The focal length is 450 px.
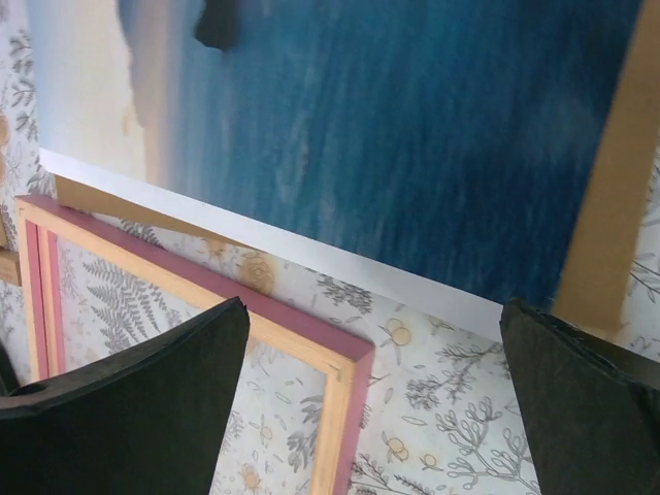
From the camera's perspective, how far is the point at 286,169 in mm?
241

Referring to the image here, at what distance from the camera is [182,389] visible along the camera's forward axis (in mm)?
103

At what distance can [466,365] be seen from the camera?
0.208m

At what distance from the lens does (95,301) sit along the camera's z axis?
0.392 m

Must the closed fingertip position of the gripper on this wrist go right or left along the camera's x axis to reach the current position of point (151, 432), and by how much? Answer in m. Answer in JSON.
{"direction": "left", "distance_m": 0.049}

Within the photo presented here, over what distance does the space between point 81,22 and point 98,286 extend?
19.6 cm

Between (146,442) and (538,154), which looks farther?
(538,154)

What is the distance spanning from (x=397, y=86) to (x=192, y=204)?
0.155m

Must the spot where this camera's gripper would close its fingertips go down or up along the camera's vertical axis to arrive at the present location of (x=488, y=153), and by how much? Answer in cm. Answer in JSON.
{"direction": "up", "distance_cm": 5.9}

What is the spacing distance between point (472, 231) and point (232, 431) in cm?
23.3

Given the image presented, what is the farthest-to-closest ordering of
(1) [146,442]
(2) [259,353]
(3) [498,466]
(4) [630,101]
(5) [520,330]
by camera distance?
(2) [259,353]
(3) [498,466]
(4) [630,101]
(5) [520,330]
(1) [146,442]

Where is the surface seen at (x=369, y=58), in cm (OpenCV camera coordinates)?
(1.8, -8.5, 20.1)

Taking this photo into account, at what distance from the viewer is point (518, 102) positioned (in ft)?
0.552

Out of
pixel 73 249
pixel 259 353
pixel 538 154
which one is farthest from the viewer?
pixel 73 249

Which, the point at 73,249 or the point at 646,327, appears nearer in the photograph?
the point at 646,327

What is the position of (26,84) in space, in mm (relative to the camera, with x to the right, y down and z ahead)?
(-242, -131, 382)

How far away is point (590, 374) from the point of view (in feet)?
0.267

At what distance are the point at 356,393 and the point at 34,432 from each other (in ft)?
0.609

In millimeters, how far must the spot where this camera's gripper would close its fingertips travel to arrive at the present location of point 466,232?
67

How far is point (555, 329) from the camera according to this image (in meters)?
0.103

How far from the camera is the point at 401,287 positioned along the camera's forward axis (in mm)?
216

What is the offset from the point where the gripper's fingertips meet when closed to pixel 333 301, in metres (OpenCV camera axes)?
(-0.012, 0.010, 0.099)

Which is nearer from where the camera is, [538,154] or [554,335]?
[554,335]

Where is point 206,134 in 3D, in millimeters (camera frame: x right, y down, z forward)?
(-71, -66, 270)

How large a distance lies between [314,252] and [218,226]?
2.86 inches

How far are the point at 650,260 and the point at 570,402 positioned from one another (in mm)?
99

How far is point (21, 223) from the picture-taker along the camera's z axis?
1.287 feet
